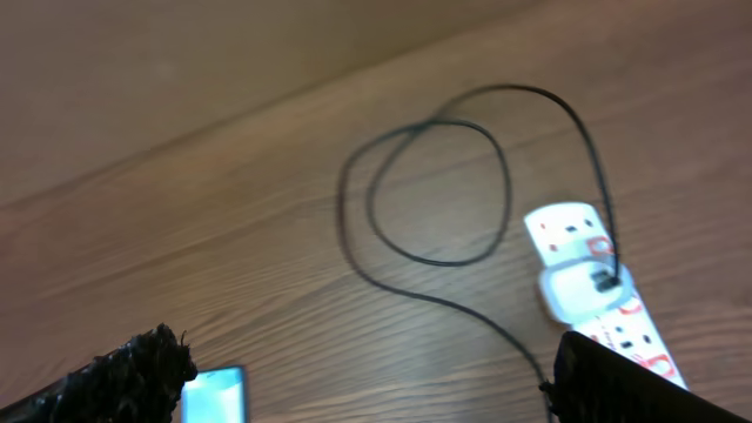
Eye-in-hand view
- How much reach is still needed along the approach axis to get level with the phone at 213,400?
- That'd be 0.219 m.
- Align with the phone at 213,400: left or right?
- My answer: left.
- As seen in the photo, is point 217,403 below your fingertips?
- Yes.
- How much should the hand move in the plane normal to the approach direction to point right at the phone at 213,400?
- The gripper should go 0.177 m to the left and 0.293 m down.
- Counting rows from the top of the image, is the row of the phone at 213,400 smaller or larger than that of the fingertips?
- The row number is larger for the phone at 213,400.
